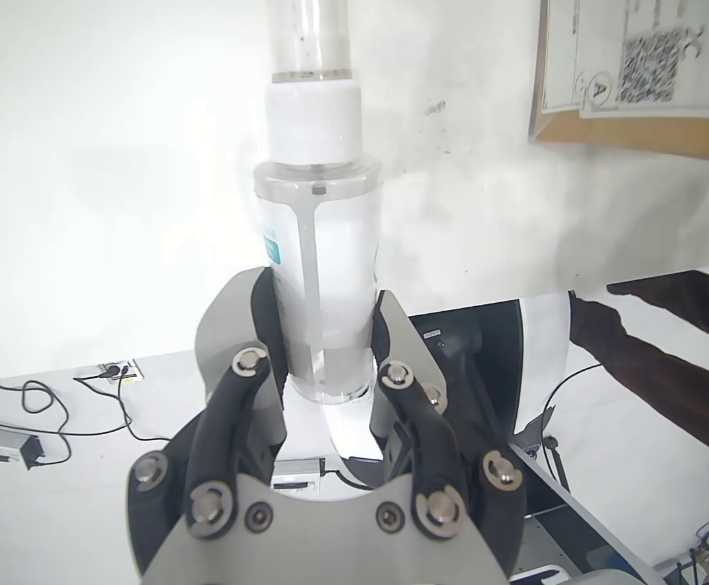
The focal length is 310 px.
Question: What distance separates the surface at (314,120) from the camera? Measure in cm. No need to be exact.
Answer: 7cm

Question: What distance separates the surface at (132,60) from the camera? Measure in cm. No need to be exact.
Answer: 15cm

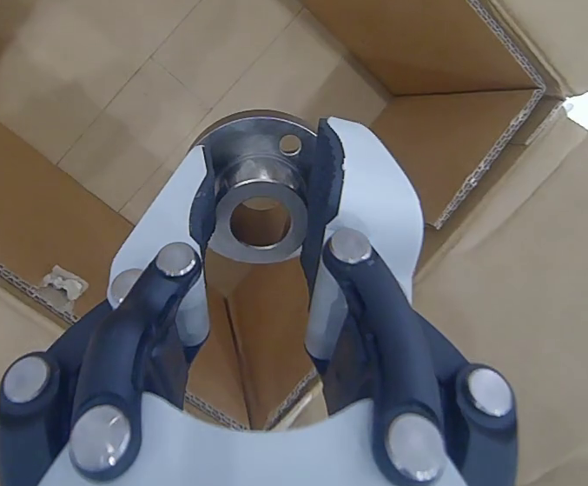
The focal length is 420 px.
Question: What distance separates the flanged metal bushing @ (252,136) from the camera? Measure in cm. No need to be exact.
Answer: 12cm

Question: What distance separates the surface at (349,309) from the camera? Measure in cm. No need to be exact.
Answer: 9cm

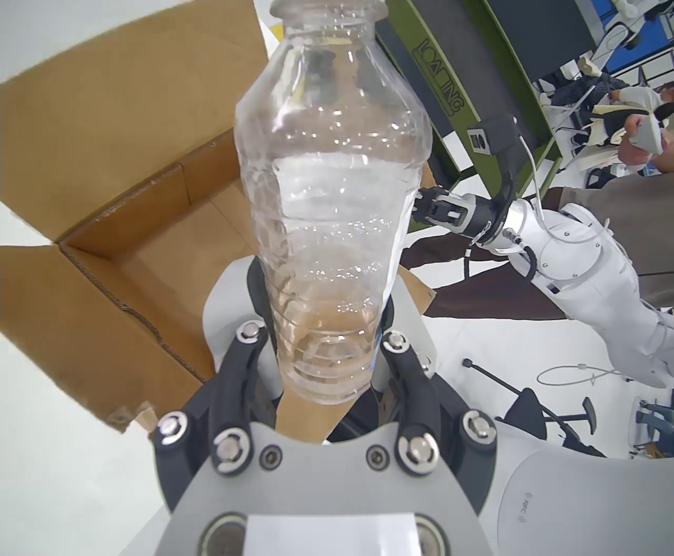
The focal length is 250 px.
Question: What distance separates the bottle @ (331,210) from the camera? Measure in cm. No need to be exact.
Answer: 7cm

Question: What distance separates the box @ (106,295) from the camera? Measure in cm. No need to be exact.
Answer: 21cm

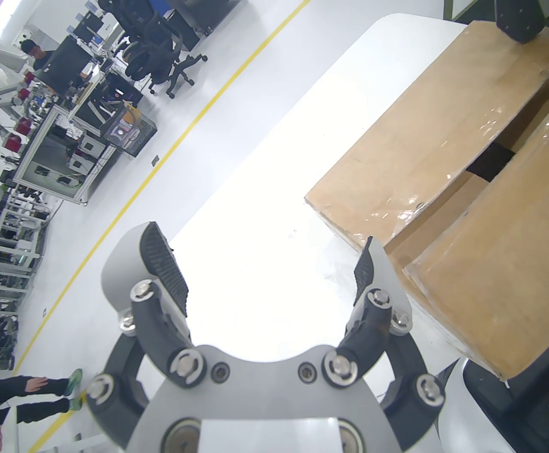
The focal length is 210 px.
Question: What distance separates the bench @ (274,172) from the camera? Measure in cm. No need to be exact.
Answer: 51cm

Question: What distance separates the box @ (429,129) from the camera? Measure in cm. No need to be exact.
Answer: 20cm

